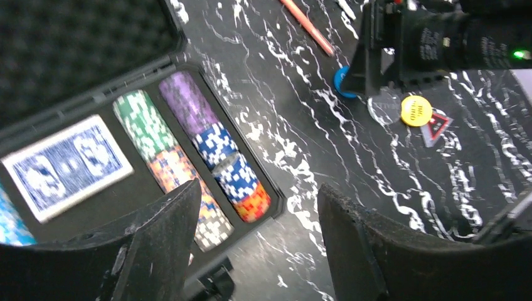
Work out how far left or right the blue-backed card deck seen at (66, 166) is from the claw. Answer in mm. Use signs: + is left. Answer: 182
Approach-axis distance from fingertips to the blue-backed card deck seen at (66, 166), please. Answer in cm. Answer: 7.1
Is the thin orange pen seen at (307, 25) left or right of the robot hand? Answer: right
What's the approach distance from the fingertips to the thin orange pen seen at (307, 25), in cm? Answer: 33.4
